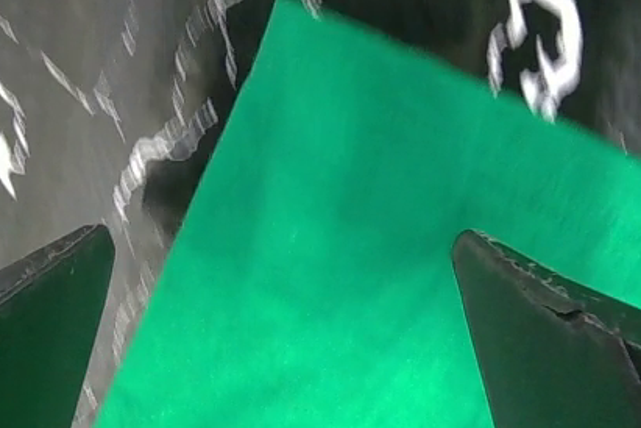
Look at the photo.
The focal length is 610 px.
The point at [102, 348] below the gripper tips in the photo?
yes

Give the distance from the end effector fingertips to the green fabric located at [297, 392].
5.1 cm

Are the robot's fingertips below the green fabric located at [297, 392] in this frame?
no

